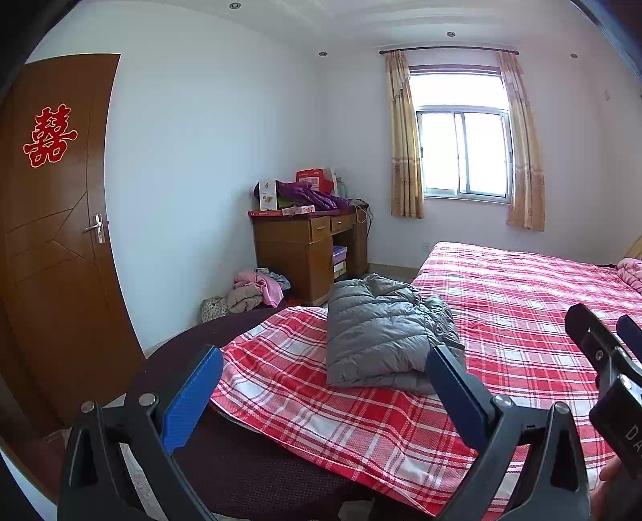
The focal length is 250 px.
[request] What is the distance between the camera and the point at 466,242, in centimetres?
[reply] about 213.6 cm
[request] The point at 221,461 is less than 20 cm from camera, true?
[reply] no
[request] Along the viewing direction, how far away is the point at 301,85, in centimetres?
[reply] about 211.4 cm
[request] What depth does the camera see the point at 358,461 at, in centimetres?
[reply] about 26.2 cm
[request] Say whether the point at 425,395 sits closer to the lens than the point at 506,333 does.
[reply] yes
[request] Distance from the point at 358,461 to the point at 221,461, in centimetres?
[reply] about 19.2 cm
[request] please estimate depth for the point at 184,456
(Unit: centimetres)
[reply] about 25.4 cm
